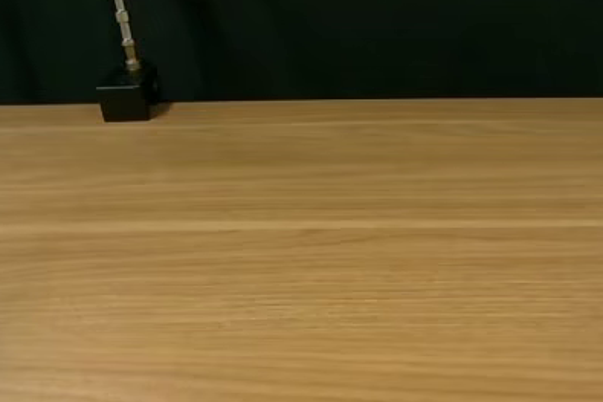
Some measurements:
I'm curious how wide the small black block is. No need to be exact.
62 mm

